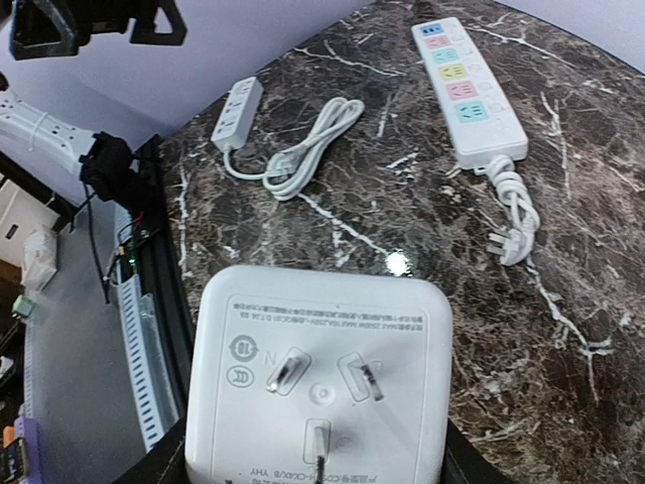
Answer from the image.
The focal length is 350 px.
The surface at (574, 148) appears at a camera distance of 30.0 centimeters.
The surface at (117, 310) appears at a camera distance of 47.1 centimeters.
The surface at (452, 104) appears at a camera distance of 35.9 centimeters.
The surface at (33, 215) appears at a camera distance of 64.4 centimeters.
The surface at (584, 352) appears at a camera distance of 21.8 centimeters.
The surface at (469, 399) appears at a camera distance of 24.6 centimeters.
